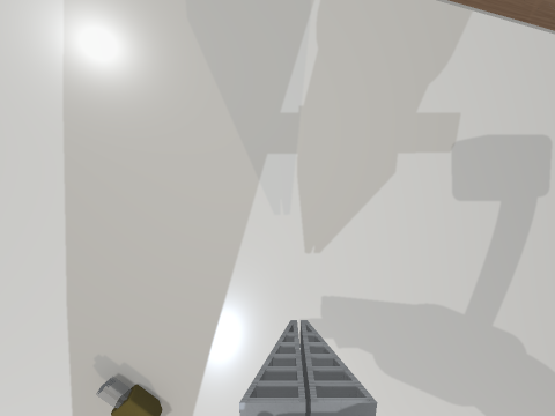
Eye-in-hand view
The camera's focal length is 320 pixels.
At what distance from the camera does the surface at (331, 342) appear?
The depth at the surface at (331, 342) is 203 mm.

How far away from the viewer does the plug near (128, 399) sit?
Looking through the camera, the plug near (128, 399) is about 199 mm away.

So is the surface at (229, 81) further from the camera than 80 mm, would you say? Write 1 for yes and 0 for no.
1

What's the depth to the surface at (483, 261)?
The z-distance from the camera to the surface at (483, 261) is 186 mm.

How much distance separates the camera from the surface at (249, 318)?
Seen from the camera, the surface at (249, 318) lies at a depth of 196 mm.

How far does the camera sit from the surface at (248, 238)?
From where the picture was taken, the surface at (248, 238) is about 180 mm away.

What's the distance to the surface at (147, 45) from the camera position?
From the viewpoint of this photo, the surface at (147, 45) is 151 mm away.

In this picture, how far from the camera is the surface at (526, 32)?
Along the camera's viewing axis, the surface at (526, 32) is 150 mm out.

